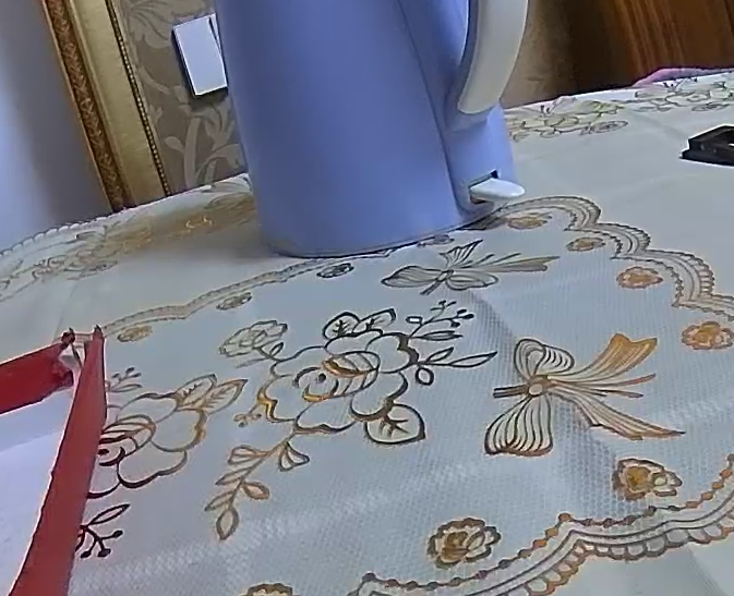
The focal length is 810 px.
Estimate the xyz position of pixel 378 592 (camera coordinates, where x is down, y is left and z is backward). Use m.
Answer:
(0.071, -0.003, -0.189)

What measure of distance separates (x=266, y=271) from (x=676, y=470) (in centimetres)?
27.3

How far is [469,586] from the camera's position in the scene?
0.183 meters

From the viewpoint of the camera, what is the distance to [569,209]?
41.1 centimetres

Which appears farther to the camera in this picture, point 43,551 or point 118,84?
point 118,84

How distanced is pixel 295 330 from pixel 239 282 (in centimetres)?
9.1

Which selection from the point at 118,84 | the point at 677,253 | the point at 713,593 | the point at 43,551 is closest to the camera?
the point at 713,593

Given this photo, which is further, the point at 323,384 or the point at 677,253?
the point at 677,253

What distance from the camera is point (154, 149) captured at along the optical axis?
92.1 centimetres

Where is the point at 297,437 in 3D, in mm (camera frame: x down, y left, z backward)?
(46, 23, -268)

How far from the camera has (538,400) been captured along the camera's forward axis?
251mm

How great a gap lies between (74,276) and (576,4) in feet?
2.660

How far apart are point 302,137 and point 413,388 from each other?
0.182m

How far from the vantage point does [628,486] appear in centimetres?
20.3

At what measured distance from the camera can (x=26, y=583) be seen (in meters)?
0.168

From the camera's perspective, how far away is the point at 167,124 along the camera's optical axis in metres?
0.918

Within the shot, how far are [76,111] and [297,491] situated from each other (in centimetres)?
75.3

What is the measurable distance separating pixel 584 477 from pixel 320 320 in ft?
0.544

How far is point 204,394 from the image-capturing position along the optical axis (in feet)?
1.025

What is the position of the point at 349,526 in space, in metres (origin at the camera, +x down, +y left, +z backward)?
(0.062, 0.005, -0.216)

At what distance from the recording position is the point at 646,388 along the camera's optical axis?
243 millimetres

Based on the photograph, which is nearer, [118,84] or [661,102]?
[661,102]

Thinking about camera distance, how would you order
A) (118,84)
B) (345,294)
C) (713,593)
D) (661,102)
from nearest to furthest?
(713,593) < (345,294) < (661,102) < (118,84)
